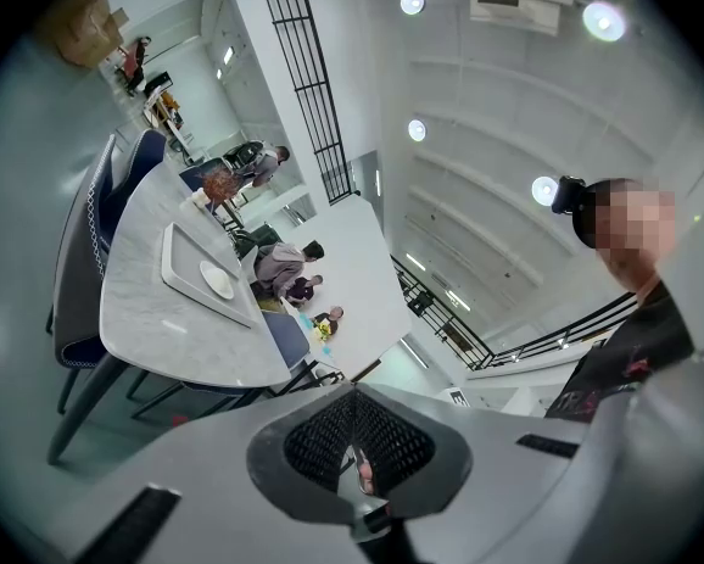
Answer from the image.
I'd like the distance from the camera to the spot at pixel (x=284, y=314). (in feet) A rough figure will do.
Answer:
3
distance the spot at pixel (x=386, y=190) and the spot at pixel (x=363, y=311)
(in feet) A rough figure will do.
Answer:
14
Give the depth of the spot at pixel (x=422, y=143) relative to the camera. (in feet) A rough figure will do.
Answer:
14
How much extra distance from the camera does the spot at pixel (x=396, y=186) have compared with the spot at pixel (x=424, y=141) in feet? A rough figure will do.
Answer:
5
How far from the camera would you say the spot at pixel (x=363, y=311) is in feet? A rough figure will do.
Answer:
11
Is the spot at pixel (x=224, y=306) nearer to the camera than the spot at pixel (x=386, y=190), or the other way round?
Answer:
spot at pixel (x=224, y=306)
